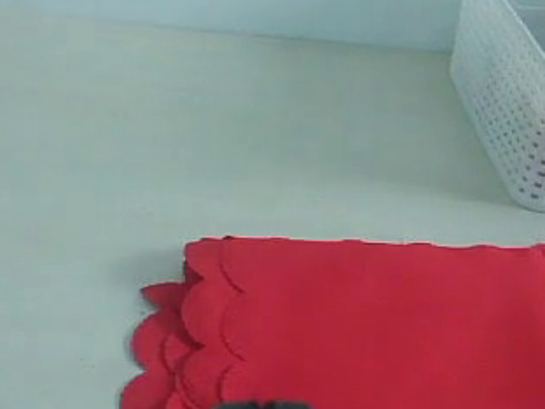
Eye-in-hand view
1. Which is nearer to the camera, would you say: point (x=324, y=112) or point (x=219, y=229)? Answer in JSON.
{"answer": "point (x=219, y=229)"}
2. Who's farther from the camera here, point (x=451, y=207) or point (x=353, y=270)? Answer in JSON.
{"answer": "point (x=451, y=207)"}
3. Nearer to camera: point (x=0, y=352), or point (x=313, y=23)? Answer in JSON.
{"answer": "point (x=0, y=352)"}
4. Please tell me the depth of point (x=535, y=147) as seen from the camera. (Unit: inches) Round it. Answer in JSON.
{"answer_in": 19}
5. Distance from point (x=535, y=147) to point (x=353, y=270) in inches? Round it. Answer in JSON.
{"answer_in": 5}
